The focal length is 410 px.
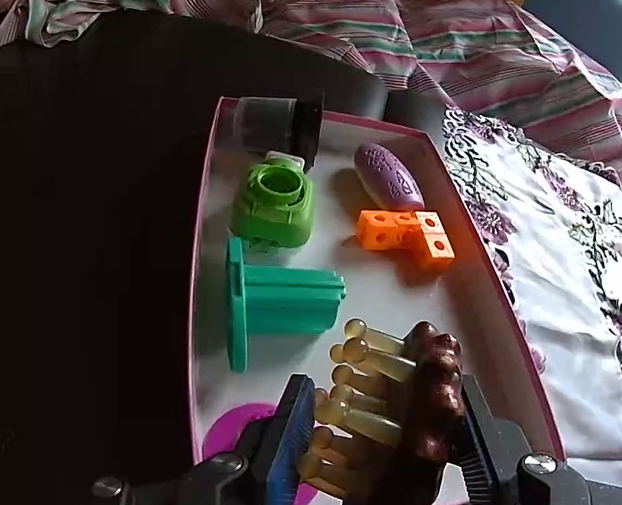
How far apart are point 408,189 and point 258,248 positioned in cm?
12.3

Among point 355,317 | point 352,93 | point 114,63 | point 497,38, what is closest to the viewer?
point 355,317

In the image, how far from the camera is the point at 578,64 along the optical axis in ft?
1.922

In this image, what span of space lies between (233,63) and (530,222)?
1.181 feet

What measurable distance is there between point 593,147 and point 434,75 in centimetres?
30.8

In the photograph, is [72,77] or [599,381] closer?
[599,381]

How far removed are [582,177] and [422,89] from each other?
0.971 ft

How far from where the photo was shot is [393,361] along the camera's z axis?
10.5cm

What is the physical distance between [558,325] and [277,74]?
376 mm

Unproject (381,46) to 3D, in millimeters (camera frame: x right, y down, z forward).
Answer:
(101, -333, 594)

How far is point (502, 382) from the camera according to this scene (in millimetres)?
225

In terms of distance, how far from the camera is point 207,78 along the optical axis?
0.384 m

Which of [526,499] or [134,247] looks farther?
[134,247]

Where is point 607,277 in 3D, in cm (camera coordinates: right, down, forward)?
(31.8, 2.3, 35.9)

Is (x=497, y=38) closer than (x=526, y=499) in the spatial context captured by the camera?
No

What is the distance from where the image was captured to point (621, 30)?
0.731 metres

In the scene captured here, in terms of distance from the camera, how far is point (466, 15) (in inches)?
26.07

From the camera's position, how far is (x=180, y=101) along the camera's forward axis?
34.6 cm

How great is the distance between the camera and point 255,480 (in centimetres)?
7.0

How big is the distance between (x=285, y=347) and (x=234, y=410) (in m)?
0.045

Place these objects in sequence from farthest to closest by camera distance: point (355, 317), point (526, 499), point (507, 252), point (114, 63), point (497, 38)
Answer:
point (497, 38), point (114, 63), point (507, 252), point (355, 317), point (526, 499)

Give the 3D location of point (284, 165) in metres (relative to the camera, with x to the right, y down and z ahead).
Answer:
(-0.018, -0.055, 0.255)

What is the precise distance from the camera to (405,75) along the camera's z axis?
60.7 cm
